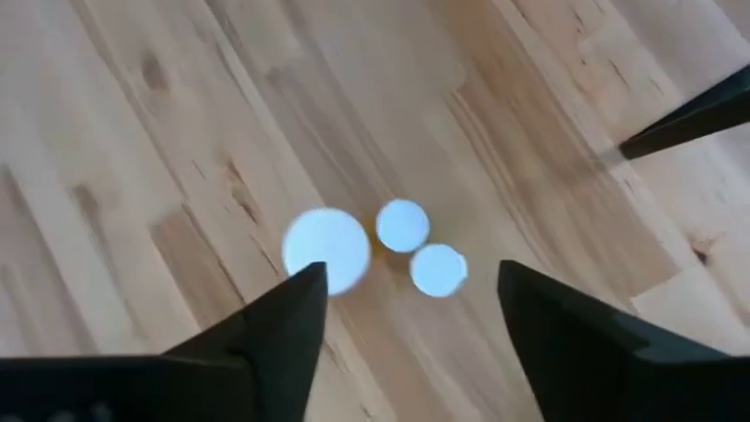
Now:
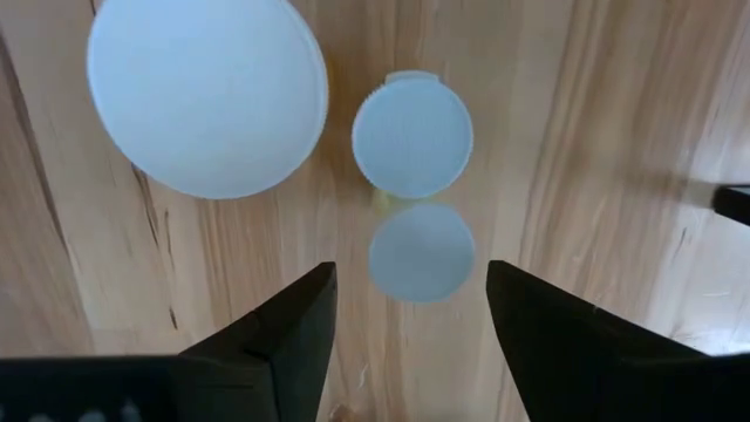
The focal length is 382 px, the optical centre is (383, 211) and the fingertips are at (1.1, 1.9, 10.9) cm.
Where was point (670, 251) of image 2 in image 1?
[629, 196]
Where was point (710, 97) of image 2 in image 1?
[565, 113]
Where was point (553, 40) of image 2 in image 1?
[465, 148]
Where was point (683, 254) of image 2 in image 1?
[640, 193]
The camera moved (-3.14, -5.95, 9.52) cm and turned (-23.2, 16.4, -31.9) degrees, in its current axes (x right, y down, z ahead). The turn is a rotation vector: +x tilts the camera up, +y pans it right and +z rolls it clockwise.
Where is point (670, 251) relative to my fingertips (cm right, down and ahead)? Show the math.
In image 1: (629, 196)
Lens distortion: small
Without the rotation = (629, 196) rotated by (23.2, -16.4, 31.9) degrees = (518, 147)
Shift in x = 518 - 670 = -152 px
Pixels from centre = 518 - 383 = 135 px
Depth = (focal length · move right - pixels from centre · move ahead) / shift = (382 · (-3.14) - 135 · 9.52) / (-152) = (-1199.48 - 1285.2) / (-152) = -2484.68 / (-152) = 16.3 cm
Right of the camera ≈ 12.4 cm
Down from the camera ≈ 1.7 cm
Offset = (right, down, depth) - fingertips = (12.4, 1.7, 16.3) - (1.1, 1.9, 10.9) = (11.3, -0.2, 5.4) cm
Between the fingers? no
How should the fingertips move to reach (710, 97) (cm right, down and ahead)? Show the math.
In image 1: (565, 113)
Lens distortion: small
Without the rotation = (565, 113) rotated by (23.2, -16.4, 31.9) degrees = (530, 45)
Shift in x = 530 - 710 = -180 px
Pixels from centre = 530 - 383 = 147 px
Depth = (focal length · move right - pixels from centre · move ahead) / shift = (382 · (-3.14) - 147 · 9.52) / (-180) = (-1199.48 - 1399.44) / (-180) = -2598.92 / (-180) = 14.4 cm
Right of the camera ≈ 12.5 cm
Down from the camera ≈ -4.3 cm
Offset = (right, down, depth) - fingertips = (12.5, -4.3, 14.4) - (1.1, 1.9, 10.9) = (11.4, -6.2, 3.5) cm
Between the fingers? no
